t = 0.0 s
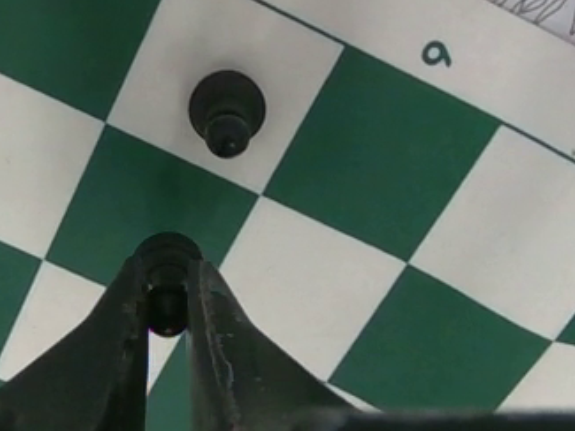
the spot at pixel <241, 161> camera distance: 6.5 in
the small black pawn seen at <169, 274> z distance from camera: 5.3 in
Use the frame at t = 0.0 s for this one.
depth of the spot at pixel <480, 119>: 6.5 in
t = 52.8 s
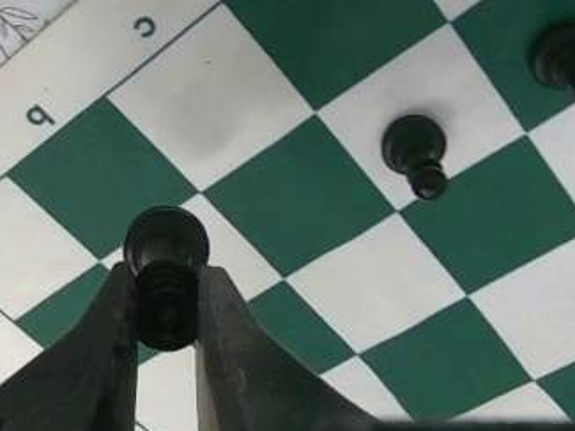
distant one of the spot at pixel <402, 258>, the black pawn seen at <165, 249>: The spot at pixel <402, 258>
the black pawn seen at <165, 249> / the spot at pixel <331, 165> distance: 2.4 in
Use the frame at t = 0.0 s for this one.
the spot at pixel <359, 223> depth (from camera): 6.8 in
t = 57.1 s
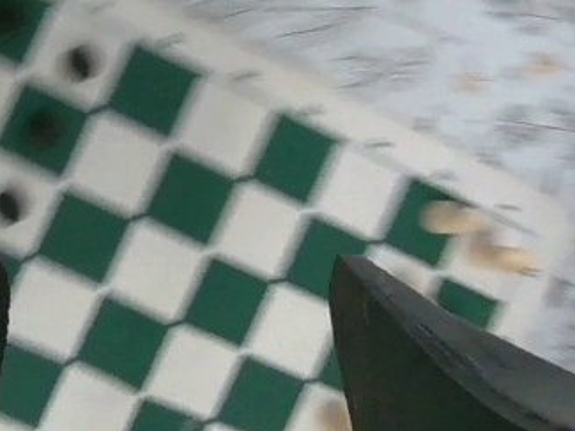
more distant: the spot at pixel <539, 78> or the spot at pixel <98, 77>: The spot at pixel <539, 78>
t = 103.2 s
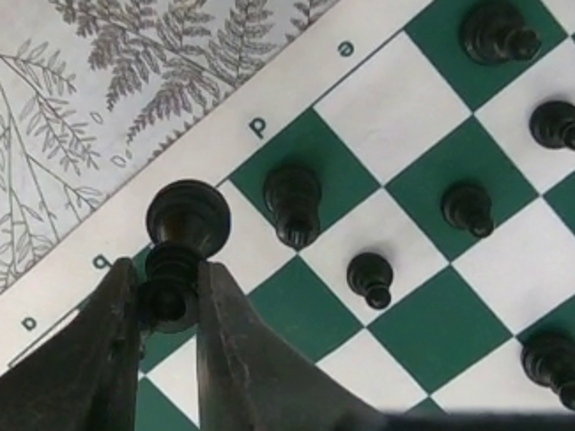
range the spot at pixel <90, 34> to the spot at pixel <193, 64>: 1.4 in
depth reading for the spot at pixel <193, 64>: 9.8 in
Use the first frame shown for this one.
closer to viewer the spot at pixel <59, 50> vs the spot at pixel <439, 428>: The spot at pixel <439, 428>
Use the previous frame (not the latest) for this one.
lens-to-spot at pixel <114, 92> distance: 13.3 in
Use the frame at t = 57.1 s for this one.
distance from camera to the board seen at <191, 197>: 13.9 in
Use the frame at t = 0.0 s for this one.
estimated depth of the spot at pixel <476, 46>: 6.2 in
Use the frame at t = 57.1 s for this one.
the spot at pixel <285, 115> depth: 14.2 in
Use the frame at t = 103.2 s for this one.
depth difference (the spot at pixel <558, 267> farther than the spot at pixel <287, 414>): 7.9 in
